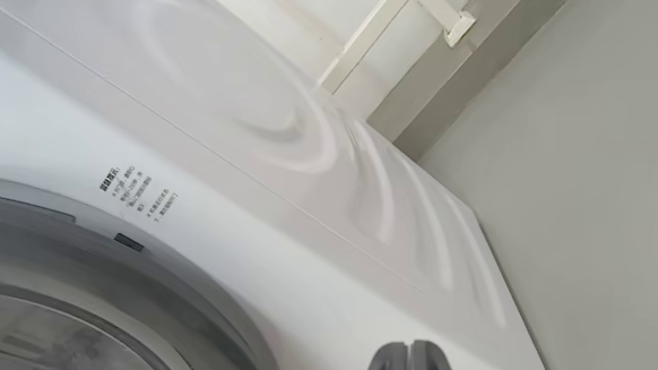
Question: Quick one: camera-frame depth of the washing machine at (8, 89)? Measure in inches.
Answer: around 15.7 inches

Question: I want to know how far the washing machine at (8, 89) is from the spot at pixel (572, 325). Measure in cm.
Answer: around 60.2 centimeters

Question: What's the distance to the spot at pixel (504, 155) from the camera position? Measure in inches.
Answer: around 39.8 inches

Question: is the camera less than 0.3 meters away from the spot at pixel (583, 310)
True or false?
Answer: false

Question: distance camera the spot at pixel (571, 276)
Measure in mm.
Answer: around 695 millimeters

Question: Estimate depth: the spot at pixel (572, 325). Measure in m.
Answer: around 0.642 meters

